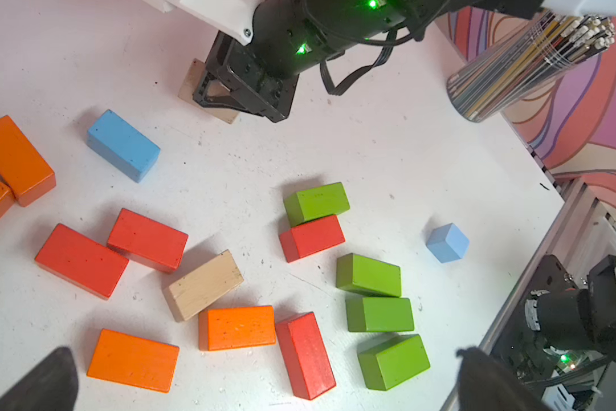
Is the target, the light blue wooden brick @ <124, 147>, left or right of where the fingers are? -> left
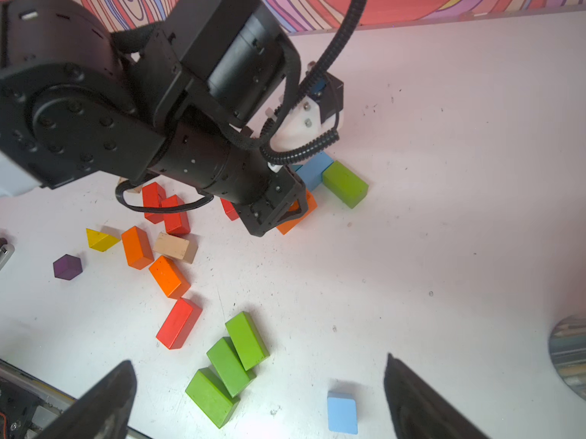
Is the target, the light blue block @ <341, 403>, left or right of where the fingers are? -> right
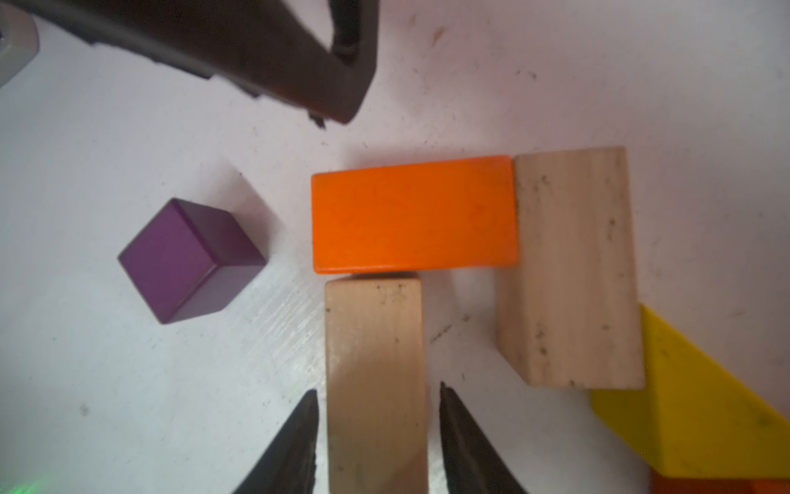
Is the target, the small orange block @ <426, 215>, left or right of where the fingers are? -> right
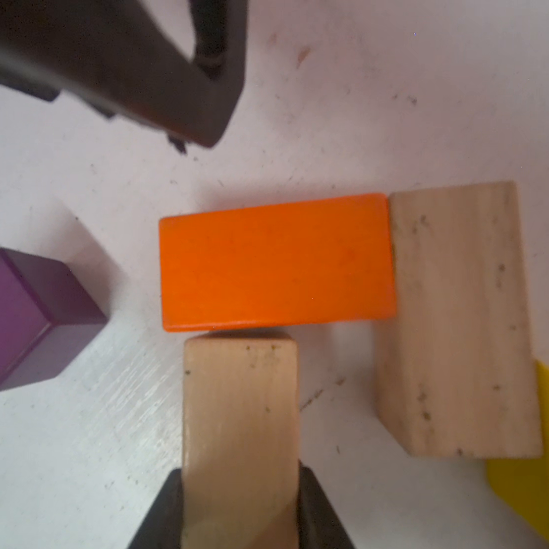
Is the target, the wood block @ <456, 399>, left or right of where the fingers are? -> right
